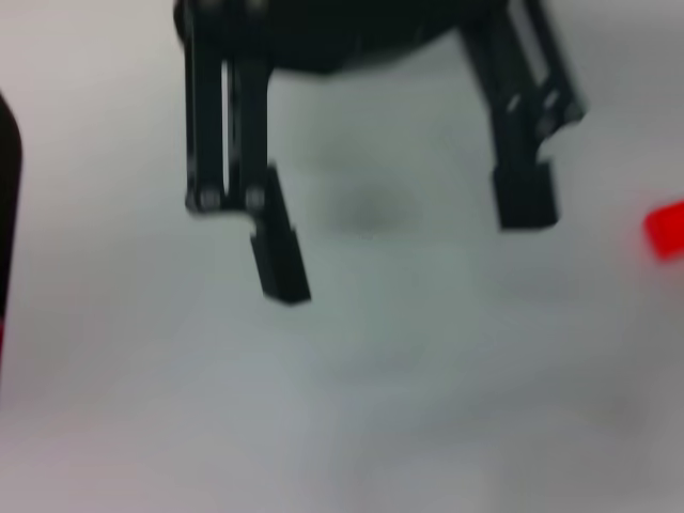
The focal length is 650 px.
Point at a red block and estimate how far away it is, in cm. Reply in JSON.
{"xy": [665, 227], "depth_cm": 22.6}
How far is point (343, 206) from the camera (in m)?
0.24
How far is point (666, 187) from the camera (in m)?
0.24
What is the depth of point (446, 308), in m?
0.23
